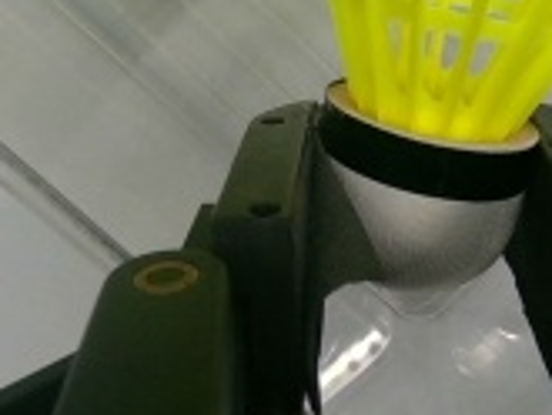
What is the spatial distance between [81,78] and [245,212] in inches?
3.50

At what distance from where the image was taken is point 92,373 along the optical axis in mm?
65

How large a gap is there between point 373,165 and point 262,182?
0.016 meters

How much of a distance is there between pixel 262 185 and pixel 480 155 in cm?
2.9

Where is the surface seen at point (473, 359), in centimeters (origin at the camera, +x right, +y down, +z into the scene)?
(4.7, 3.6, 16.7)

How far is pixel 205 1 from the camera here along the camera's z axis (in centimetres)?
15.2

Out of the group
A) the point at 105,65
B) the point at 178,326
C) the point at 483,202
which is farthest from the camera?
the point at 105,65

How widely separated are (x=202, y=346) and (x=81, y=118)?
4.06 inches

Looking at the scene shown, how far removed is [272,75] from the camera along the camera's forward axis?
15.5 centimetres

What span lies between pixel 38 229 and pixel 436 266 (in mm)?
100

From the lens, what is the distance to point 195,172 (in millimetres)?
161

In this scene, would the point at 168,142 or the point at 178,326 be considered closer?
the point at 178,326

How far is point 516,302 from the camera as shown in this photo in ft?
0.535

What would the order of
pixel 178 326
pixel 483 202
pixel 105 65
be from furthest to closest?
pixel 105 65, pixel 483 202, pixel 178 326

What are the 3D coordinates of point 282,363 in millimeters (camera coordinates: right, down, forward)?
(1, 18, 83)

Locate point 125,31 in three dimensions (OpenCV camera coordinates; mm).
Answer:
(-30, -36, 155)

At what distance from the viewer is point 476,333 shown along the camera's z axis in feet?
0.542

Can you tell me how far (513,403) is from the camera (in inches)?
6.65

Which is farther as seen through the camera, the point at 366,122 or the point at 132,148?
the point at 132,148

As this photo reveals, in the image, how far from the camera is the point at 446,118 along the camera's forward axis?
94mm

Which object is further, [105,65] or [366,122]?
[105,65]

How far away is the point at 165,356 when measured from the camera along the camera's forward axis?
0.067 metres
